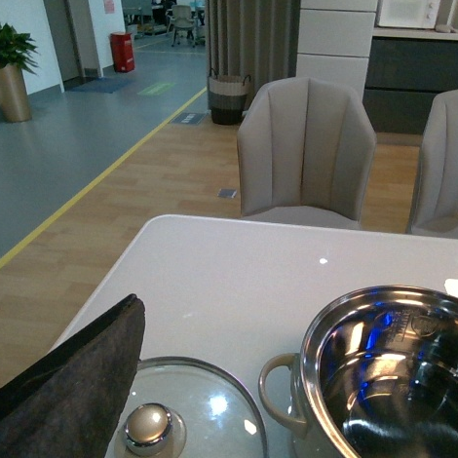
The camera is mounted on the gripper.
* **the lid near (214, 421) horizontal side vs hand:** left
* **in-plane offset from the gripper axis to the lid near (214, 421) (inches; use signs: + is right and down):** -2.7, 13.5
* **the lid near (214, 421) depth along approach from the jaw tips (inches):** 7.7
